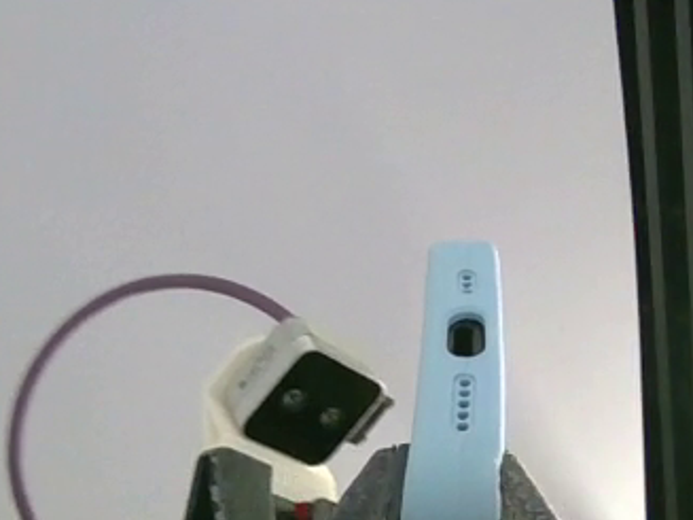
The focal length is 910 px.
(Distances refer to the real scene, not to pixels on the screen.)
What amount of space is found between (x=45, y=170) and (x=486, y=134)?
1.230ft

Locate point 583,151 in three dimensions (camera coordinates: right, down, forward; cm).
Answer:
(23.4, -10.6, 88.5)

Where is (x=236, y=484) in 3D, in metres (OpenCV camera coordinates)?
(-0.032, 0.066, 0.268)

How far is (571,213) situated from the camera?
2.916 ft

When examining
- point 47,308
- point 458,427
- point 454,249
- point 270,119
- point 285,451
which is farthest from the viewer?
point 270,119

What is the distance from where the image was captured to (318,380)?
32.2 cm

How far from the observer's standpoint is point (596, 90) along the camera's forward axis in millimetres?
881

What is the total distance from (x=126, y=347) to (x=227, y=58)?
9.41 inches

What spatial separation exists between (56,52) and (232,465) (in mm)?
502

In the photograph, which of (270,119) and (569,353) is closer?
(270,119)

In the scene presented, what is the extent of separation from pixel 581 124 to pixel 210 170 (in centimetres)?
36.3

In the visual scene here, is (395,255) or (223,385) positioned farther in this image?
(395,255)

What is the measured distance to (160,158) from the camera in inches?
28.92

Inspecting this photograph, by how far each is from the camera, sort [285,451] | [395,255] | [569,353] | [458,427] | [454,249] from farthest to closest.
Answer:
1. [569,353]
2. [395,255]
3. [285,451]
4. [454,249]
5. [458,427]

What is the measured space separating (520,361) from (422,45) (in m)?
0.32

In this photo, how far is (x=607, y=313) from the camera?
92.4 centimetres

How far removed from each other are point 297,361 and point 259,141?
0.47 m

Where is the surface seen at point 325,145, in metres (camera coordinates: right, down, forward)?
(-0.015, -0.094, 0.784)

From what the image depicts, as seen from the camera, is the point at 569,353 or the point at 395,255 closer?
the point at 395,255

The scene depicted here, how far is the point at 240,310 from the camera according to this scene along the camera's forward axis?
77.6cm

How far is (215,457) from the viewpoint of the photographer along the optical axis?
10.64 inches

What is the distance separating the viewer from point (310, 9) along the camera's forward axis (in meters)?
0.76

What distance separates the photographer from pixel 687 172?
2.41 meters
